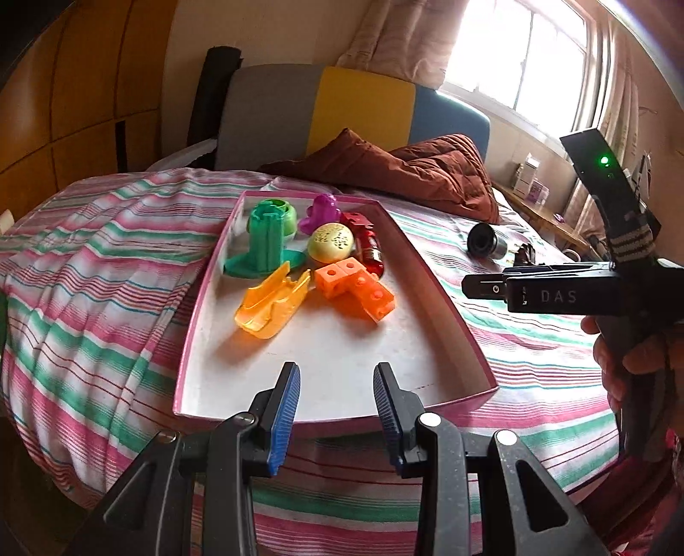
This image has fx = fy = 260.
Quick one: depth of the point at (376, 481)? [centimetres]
I'd say 11.8 cm.
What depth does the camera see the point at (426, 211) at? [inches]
I'd say 18.5 in.
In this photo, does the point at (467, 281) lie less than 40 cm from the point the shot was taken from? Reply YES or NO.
YES
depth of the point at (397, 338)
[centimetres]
Close to 19.8 cm.
